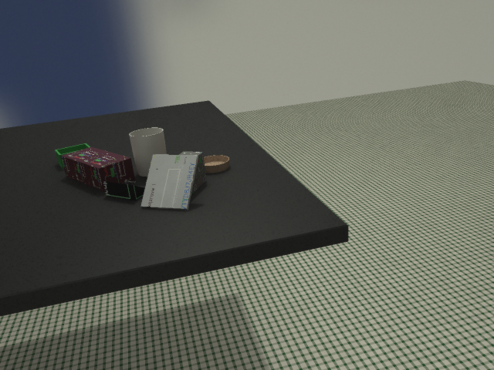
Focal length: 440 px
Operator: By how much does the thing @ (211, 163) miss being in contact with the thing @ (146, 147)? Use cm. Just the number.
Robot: 7
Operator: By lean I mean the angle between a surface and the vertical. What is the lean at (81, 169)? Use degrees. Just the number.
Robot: 0
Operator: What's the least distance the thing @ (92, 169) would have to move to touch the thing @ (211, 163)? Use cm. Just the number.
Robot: 13
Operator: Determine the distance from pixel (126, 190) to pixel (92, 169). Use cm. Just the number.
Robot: 11
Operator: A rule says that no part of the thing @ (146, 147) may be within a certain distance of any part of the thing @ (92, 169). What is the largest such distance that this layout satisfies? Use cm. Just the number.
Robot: 2
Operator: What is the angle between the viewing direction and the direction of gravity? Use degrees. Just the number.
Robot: 69
